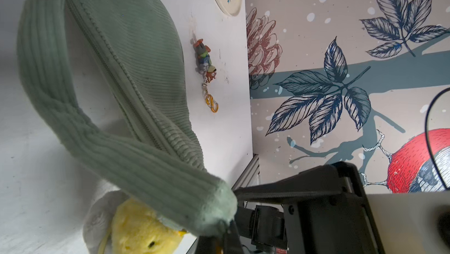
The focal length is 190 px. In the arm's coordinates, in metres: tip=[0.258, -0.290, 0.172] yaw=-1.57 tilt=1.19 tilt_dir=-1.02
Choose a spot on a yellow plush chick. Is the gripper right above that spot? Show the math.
Yellow plush chick: at (137, 240)
Spot straight below the gripper: (56, 186)
Error right in the image ≈ 0.004 m
Error up in the image ≈ -0.023 m
Image right, in the arm's axes = (cos(yaw), sin(yaw)) = (cos(-1.57), sin(-1.57)) = (0.001, -1.000)
Image up, in the arm's axes = (-sin(yaw), cos(yaw)) = (1.000, 0.001)
Move = error right · image right + error up · image up = 0.004 · (0.001, -1.000) + (-0.023) · (1.000, 0.001) = (-0.023, -0.004) m
Goal = tip + move = (0.258, -0.290) + (-0.023, -0.004) = (0.235, -0.294) m
Distance to move = √((-0.023)² + (-0.004)²) = 0.023 m
Lined up (within 0.02 m)? 0.023 ≥ 0.02, so no
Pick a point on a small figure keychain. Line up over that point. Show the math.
Small figure keychain: at (205, 66)
Spot straight below the gripper: (56, 186)
Error right in the image ≈ 0.225 m
Error up in the image ≈ 0.162 m
Image right, in the arm's axes = (cos(yaw), sin(yaw)) = (cos(-1.57), sin(-1.57)) = (0.001, -1.000)
Image up, in the arm's axes = (-sin(yaw), cos(yaw)) = (1.000, 0.001)
Move = error right · image right + error up · image up = 0.225 · (0.001, -1.000) + 0.162 · (1.000, 0.001) = (0.162, -0.225) m
Goal = tip + move = (0.258, -0.290) + (0.162, -0.225) = (0.420, -0.515) m
Distance to move = √(0.162² + (-0.225)²) = 0.277 m
Lined up before the move (within 0.02 m)? 0.277 ≥ 0.02, so no
